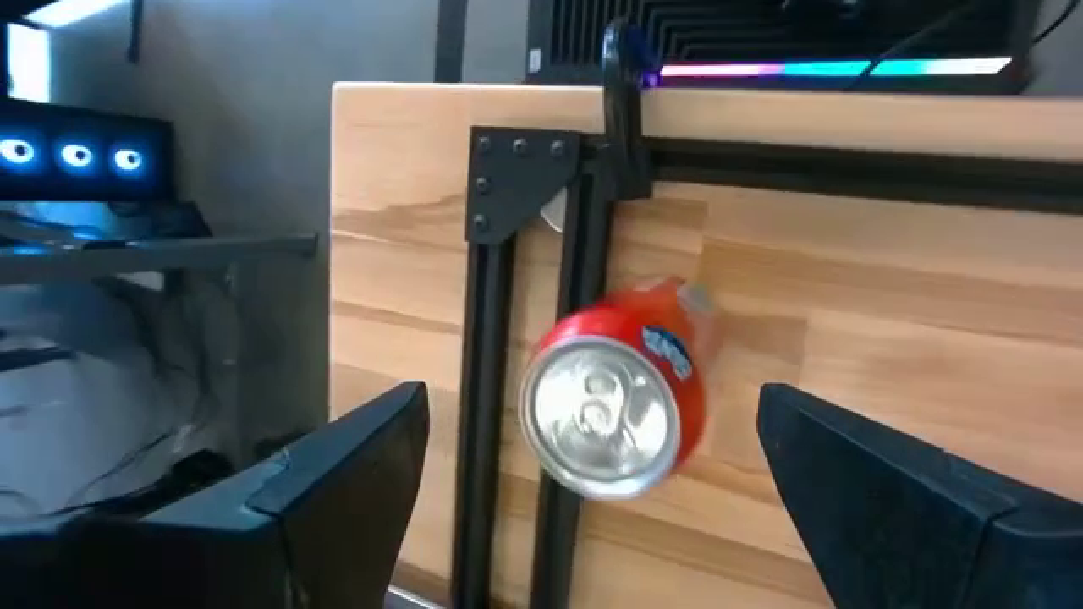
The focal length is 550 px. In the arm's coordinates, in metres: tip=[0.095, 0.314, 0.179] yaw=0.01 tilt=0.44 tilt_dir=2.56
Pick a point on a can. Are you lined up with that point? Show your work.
Can: pixel (611, 391)
Spot straight below the gripper: (655, 352)
Gap right in the picture ≈ -0.014 m
Gap up in the picture ≈ -0.013 m
Picture right, in the arm's axes = (cos(yaw), sin(yaw)) = (cos(0.01), sin(0.01)) = (1.000, 0.010)
Picture up, in the arm's axes = (-sin(yaw), cos(yaw)) = (-0.010, 1.000)
Move = gap right · picture right + gap up · picture up = -0.014 · (1.000, 0.010) + (-0.013) · (-0.010, 1.000) = (-0.014, -0.013) m
Goal = tip + move = (0.095, 0.314) + (-0.014, -0.013) = (0.081, 0.301) m
Distance to move = √((-0.014)² + (-0.013)²) = 0.019 m
Lined up (within 0.02 m)? 0.019 < 0.02, so yes
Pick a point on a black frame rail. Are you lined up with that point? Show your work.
Black frame rail: pixel (532, 163)
Spot straight below the gripper: (655, 352)
Gap right in the picture ≈ -0.080 m
Gap up in the picture ≈ 0.074 m
Picture right, in the arm's axes = (cos(yaw), sin(yaw)) = (cos(0.01), sin(0.01)) = (1.000, 0.010)
Picture up, in the arm's axes = (-sin(yaw), cos(yaw)) = (-0.010, 1.000)
Move = gap right · picture right + gap up · picture up = -0.080 · (1.000, 0.010) + 0.074 · (-0.010, 1.000) = (-0.081, 0.073) m
Goal = tip + move = (0.095, 0.314) + (-0.081, 0.073) = (0.014, 0.387) m
Distance to move = √((-0.081)² + 0.073²) = 0.109 m
Lined up (within 0.02 m)? 0.109 ≥ 0.02, so no
